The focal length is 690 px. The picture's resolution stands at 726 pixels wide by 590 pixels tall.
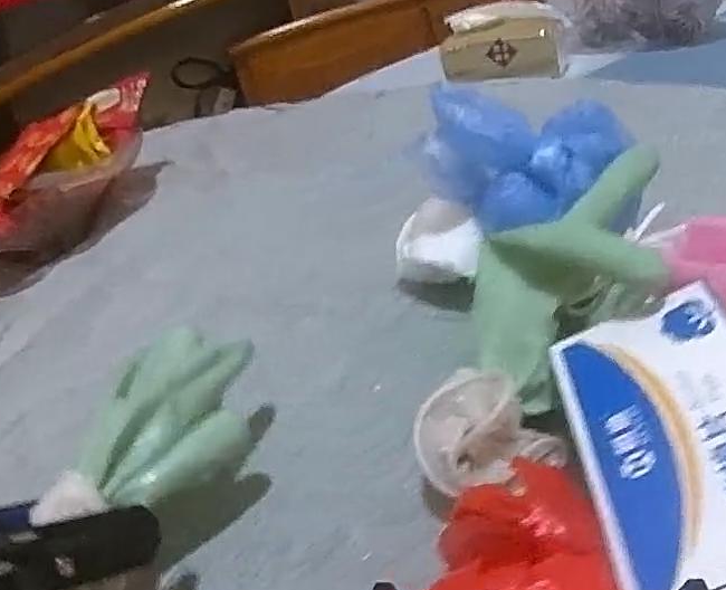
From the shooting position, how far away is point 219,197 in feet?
1.956

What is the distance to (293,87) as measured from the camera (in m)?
1.356

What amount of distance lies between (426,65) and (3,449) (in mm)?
689

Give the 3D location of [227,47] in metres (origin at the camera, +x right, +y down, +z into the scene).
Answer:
(-0.362, -0.619, 1.624)

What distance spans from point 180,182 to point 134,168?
0.196m

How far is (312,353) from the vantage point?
1.037 feet

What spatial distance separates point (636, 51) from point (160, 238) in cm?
52.7

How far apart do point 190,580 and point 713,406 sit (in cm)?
17.7

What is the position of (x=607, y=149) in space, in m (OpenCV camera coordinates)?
(0.100, -0.065, 0.275)

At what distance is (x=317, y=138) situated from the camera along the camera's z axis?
2.173 ft

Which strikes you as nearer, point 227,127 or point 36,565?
point 36,565

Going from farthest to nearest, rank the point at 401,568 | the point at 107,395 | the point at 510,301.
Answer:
the point at 107,395 > the point at 510,301 > the point at 401,568

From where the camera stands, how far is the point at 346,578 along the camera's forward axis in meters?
0.196

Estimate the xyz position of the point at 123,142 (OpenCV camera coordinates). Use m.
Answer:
(-0.253, -0.162, 0.672)

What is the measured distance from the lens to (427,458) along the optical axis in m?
0.197

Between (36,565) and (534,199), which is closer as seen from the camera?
(36,565)

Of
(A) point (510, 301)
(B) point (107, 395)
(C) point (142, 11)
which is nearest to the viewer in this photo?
(A) point (510, 301)

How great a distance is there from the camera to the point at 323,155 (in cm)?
60.0

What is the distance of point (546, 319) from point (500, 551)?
9.3 centimetres

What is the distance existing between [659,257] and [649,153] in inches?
3.79

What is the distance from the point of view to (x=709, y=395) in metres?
0.158

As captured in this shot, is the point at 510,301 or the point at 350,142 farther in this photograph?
the point at 350,142

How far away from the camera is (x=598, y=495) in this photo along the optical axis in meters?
0.155
